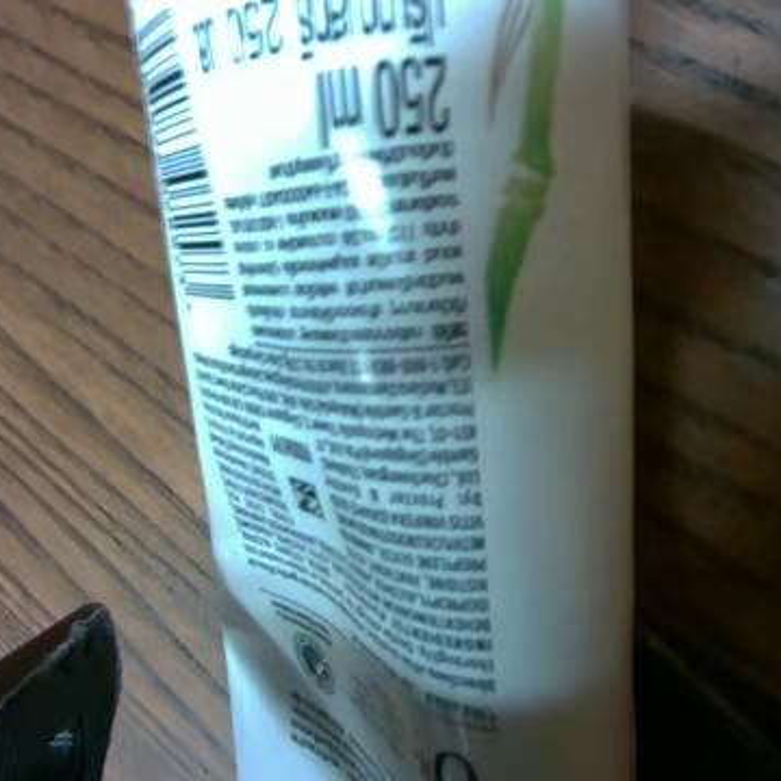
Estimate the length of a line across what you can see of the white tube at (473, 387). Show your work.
True span ≈ 4.4 cm
Edge pixels: (192, 392), (631, 385)
Apparent span = sqrt((631 - 192)^2 + (392 - 385)^2) = 439 px
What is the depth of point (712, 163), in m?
0.082
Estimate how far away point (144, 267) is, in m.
0.116
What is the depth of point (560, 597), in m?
0.061
